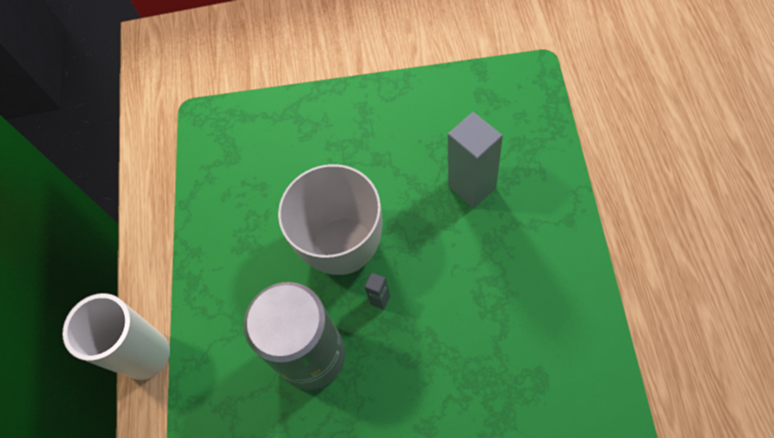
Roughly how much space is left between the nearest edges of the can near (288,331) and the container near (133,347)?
0.104m
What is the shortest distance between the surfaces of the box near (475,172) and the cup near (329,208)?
0.080m
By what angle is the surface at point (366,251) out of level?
86 deg
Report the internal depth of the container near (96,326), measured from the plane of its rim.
0.099m
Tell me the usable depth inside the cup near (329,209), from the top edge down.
0.085m
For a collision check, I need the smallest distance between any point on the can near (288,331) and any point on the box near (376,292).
0.042m
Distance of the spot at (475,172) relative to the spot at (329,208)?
0.156m
